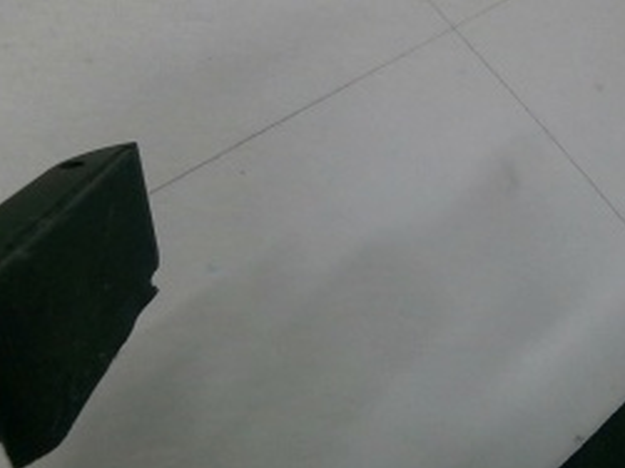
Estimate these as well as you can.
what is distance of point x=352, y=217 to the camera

5.2 inches

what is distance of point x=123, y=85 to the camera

5.6 inches

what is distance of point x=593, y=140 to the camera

5.7 inches

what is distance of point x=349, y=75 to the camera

5.8 inches

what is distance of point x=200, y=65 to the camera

5.8 inches

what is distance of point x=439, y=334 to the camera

4.9 inches

